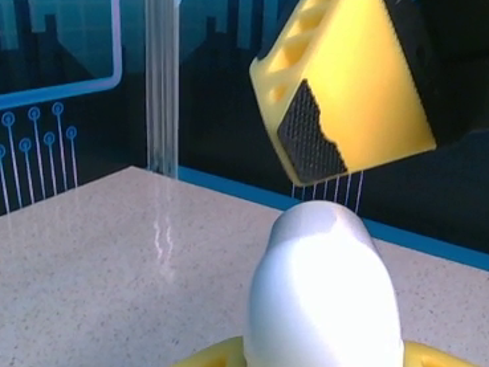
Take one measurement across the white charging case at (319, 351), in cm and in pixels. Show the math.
Real size ≈ 2.0 cm
Edge pixels: (244, 351), (403, 351)
Size in the image = 403 - 244 = 159 px
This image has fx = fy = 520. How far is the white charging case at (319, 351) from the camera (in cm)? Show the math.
Distance = focal length · real size / size in the image = 520 · 2.0 / 159 = 6.5 cm
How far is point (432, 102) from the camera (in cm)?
15.0
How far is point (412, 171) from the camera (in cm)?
73.4
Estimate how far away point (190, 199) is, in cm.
77.1
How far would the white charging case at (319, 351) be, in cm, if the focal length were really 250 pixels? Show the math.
Distance = focal length · real size / size in the image = 250 · 2.0 / 159 = 3.1 cm
